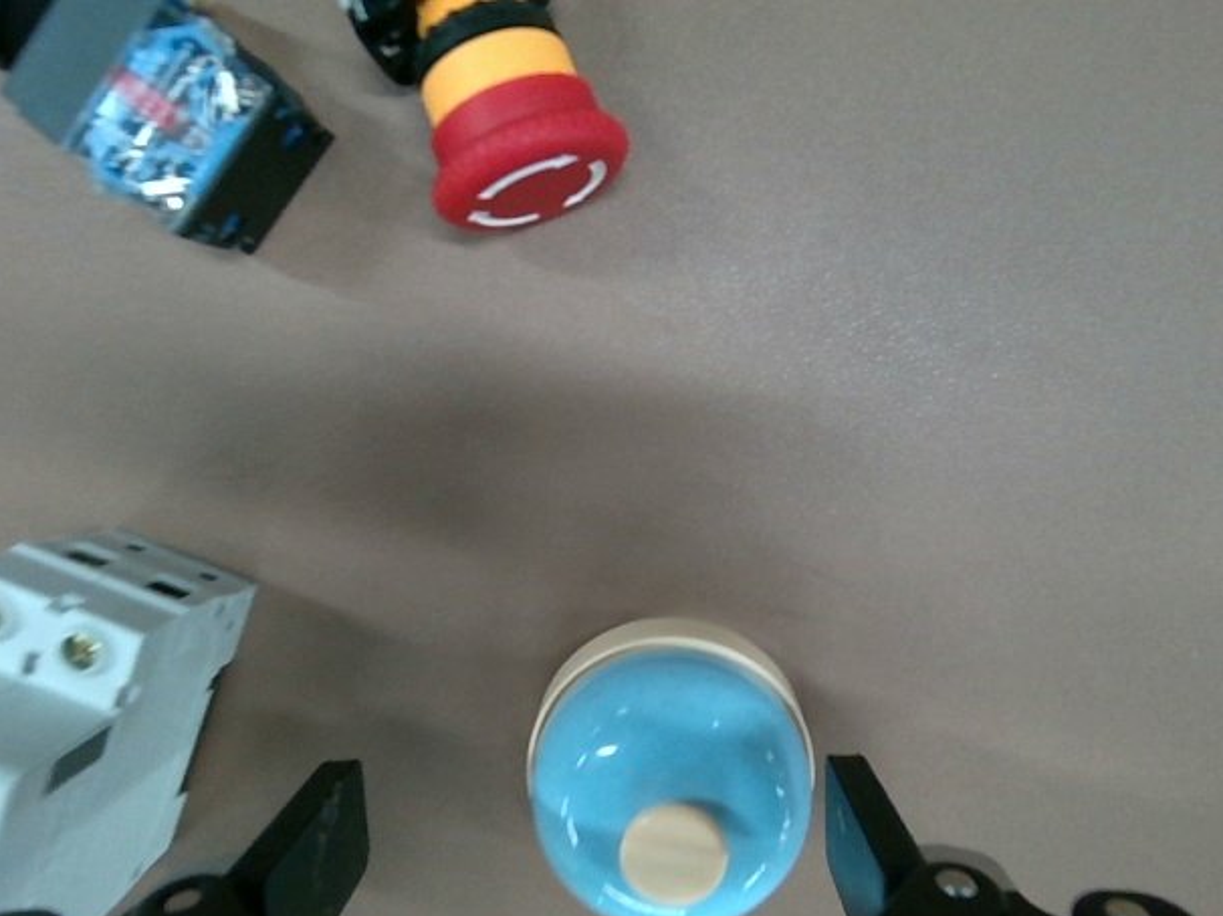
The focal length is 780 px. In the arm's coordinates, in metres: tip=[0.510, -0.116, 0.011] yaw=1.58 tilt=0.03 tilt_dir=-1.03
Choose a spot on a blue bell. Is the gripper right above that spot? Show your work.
Blue bell: pixel (671, 804)
Spot straight below the gripper: (594, 771)
Offset right in the image ≈ 0.016 m
Offset up in the image ≈ 0.004 m
Image right, in the arm's axes = (cos(yaw), sin(yaw)) = (cos(1.58), sin(1.58)) = (-0.009, 1.000)
Image up, in the arm's axes = (-sin(yaw), cos(yaw)) = (-1.000, -0.009)
Move = offset right × image right + offset up × image up = 0.016 × (-0.009, 1.000) + 0.004 × (-1.000, -0.009) = (-0.004, 0.016) m
Target = tip + move = (0.510, -0.116) + (-0.004, 0.016) = (0.506, -0.100) m
Length of the move = √((-0.004)² + 0.016²) = 0.016 m
Lined up (within 0.02 m)? 0.016 < 0.02, so yes
